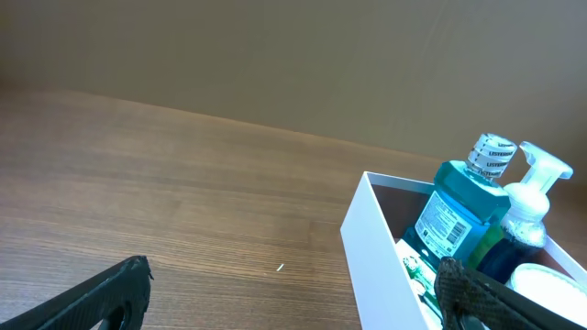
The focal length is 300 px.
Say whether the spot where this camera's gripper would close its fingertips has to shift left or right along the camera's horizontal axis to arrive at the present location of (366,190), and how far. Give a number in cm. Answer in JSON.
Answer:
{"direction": "right", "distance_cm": 8.0}

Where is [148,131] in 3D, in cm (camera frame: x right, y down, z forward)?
(-24.5, -5.7, 49.8)

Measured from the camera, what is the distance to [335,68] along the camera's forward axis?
0.568m

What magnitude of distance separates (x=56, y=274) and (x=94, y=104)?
38.6cm

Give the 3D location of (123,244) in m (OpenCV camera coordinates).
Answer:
(-0.171, 0.079, 0.296)

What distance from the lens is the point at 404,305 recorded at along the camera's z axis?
0.214 metres

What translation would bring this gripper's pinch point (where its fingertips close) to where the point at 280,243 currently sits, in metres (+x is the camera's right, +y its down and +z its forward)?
(-0.015, 0.056, 0.250)

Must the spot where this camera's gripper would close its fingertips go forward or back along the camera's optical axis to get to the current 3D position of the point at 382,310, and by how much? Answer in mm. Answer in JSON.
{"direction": "forward", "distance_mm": 148}

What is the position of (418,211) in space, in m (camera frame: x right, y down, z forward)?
(0.156, 0.057, 0.373)

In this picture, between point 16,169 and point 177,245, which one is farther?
point 16,169

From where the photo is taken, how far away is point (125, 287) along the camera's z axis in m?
0.082

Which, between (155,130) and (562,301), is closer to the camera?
(562,301)

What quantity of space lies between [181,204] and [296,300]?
0.180m

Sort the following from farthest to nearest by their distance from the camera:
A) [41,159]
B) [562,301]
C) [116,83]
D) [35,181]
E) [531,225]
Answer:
[116,83] > [41,159] > [35,181] > [531,225] > [562,301]

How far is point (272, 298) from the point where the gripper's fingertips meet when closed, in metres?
0.209

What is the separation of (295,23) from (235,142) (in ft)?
0.775

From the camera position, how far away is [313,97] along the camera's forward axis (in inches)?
23.52

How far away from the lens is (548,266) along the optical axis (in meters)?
0.300

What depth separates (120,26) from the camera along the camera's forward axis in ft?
1.704

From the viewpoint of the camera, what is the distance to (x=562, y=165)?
11.10 inches

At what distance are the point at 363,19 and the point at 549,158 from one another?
36.5cm

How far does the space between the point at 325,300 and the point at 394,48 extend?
0.462 meters

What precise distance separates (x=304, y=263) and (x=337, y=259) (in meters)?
0.041

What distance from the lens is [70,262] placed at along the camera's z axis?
26.7 cm

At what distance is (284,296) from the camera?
11.30 inches

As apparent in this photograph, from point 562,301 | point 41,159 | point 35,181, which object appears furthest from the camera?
point 41,159

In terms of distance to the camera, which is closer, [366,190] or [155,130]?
[366,190]
